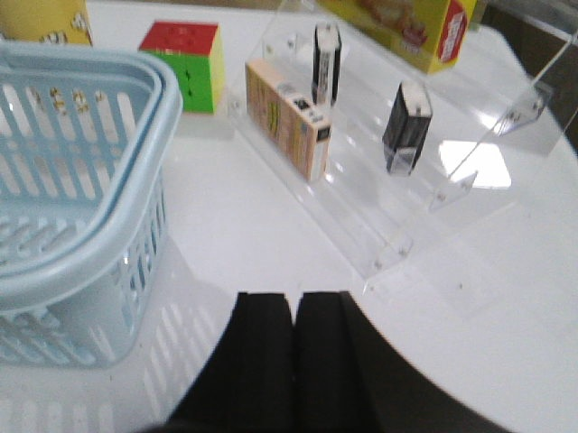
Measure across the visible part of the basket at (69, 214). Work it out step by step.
True span ≈ 25.2 cm
Edge pixels: (90, 48), (90, 366)
Span in pixels = 366 - 48 = 318 px
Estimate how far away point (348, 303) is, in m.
0.105
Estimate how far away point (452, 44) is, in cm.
41.5
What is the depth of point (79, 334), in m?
0.301
